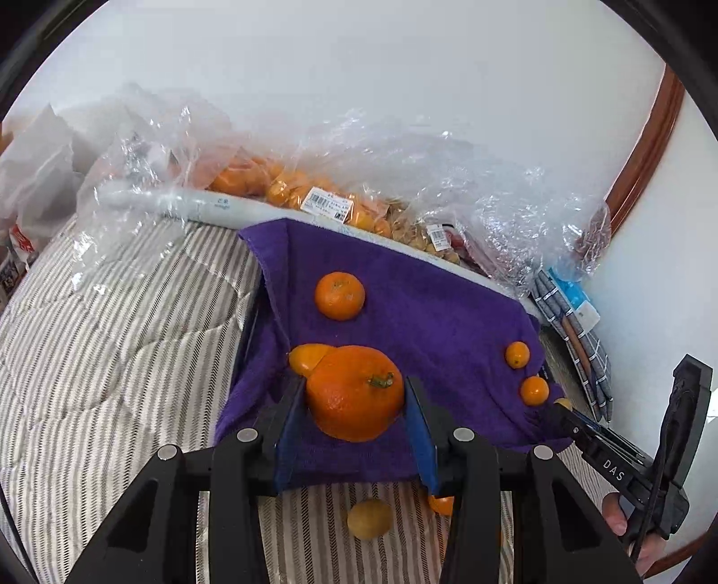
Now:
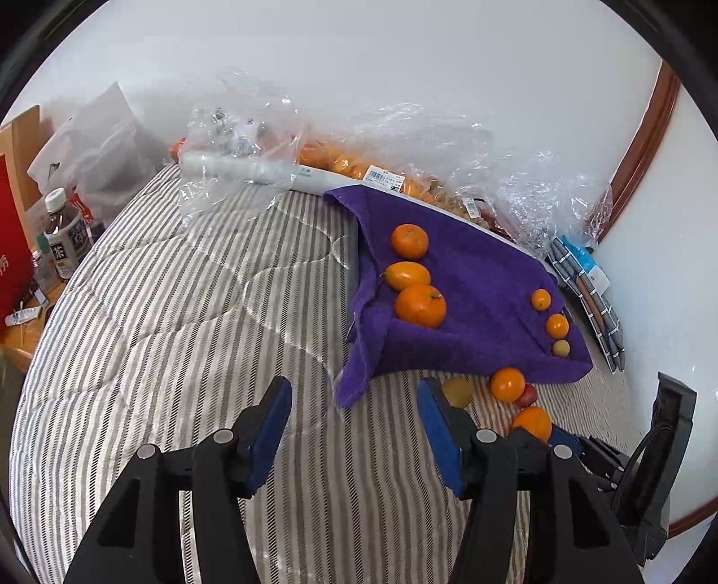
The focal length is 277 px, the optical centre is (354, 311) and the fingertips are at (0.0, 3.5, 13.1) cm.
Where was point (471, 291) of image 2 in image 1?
[427, 352]
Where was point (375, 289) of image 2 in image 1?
[265, 384]
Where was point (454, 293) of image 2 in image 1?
[403, 357]
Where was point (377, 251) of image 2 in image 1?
[293, 313]
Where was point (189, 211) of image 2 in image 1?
[78, 269]
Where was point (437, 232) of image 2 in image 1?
[387, 274]
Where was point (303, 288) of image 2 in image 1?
[188, 371]
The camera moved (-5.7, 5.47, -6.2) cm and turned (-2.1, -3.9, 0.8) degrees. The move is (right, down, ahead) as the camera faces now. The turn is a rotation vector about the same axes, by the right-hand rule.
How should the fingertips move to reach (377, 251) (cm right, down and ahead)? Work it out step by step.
Match in image 1: (293, 313)
Lens distortion: small
Corrected for the turn = (293, 313) rotated by (2.1, 3.9, -0.8) degrees = (312, 304)
Shift in x = 312 - 377 = -65 px
Pixels from centre = 312 - 354 = -42 px
Depth = (focal length * move right - pixels from centre * move ahead) / shift = (277 * (-5.7) - (-42) * (-6.2)) / (-65) = (-1578.9 - 260.4) / (-65) = -1839.3 / (-65) = 28.3 cm
Right of the camera = (x - centre x) * depth / focal length = (377 - 354) * 28.3 / 277 = 2.3 cm
Down from the camera = (y - centre y) * depth / focal length = (251 - 311) * 28.3 / 277 = -6.1 cm
From the fingertips = (right, down, depth) - fingertips = (2.3, -6.1, 28.3) - (0.0, 3.5, 13.1) = (2.3, -9.6, 15.2) cm
Between the fingers? no
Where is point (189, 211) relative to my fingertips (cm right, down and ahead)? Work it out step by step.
Match in image 1: (78, 269)
Lens distortion: too large to triangulate
Depth ~ 20.4 cm
Right of the camera ~ -14.8 cm
Down from the camera ~ -8.9 cm
From the fingertips = (right, down, depth) - fingertips = (-14.8, -8.9, 20.4) - (0.0, 3.5, 13.1) = (-14.8, -12.4, 7.3) cm
Between the fingers? no
